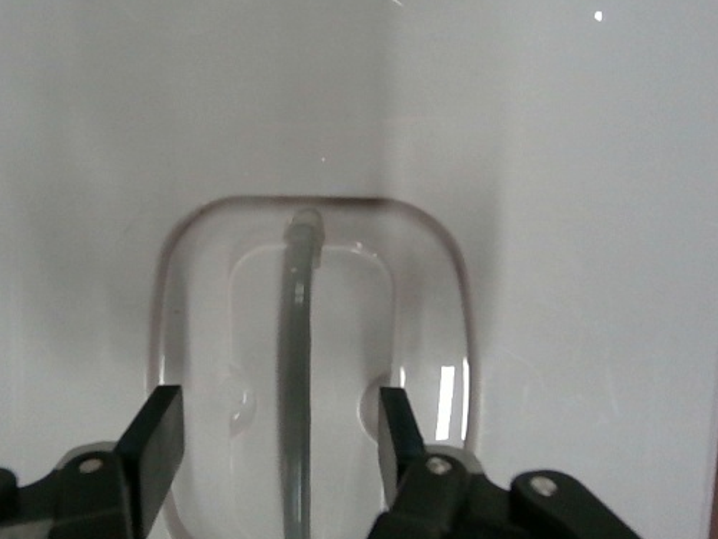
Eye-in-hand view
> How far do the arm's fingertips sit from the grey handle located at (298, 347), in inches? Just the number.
1.0
